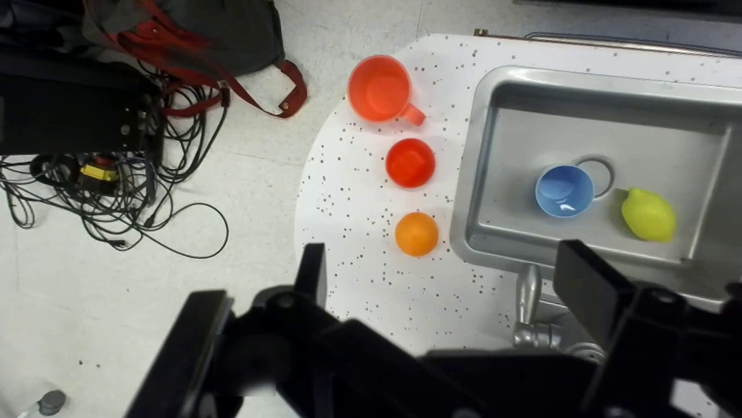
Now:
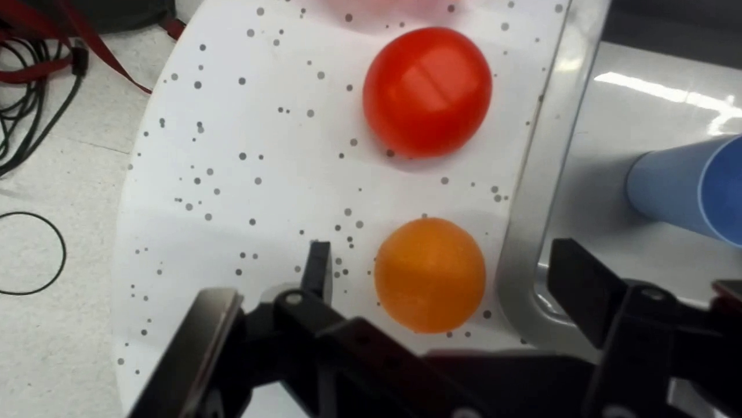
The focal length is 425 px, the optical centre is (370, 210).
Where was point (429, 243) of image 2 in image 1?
[411, 223]
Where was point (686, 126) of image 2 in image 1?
[560, 152]
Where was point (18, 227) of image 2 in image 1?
[197, 213]
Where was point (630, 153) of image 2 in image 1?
[533, 167]
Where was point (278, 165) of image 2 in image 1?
[356, 192]
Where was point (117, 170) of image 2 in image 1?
[255, 170]
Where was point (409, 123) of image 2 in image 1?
[401, 178]
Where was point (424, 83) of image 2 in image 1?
[405, 164]
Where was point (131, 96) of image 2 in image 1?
[260, 118]
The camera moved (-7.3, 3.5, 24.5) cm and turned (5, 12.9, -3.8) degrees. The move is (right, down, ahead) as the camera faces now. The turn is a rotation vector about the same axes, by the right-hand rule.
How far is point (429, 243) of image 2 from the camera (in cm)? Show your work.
Same point in image 1: (411, 223)
Lens distortion: small
Corrected for the turn = (411, 223) rotated by (-5, -12.9, 3.8) degrees = (313, 260)
Shift in x = 313 - 429 = -116 px
Pixels from centre = 313 - 370 = -57 px
Depth = (focal length · move right - pixels from centre · move ahead) / shift = (425 · (-7.3) - (-57) · 24.5) / (-116) = (-3102.5 - (-1396.5)) / (-116) = -1706 / (-116) = 14.7 cm
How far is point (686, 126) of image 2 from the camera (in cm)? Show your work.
Same point in image 1: (560, 152)
Lens distortion: small
Corrected for the turn = (560, 152) rotated by (-5, -12.9, 3.8) degrees = (455, 201)
Shift in x = 455 - 686 = -231 px
Pixels from centre = 455 - 370 = 85 px
Depth = (focal length · move right - pixels from centre · move ahead) / shift = (425 · (-7.3) - 85 · 24.5) / (-231) = (-3102.5 - 2082.5) / (-231) = -5185 / (-231) = 22.4 cm
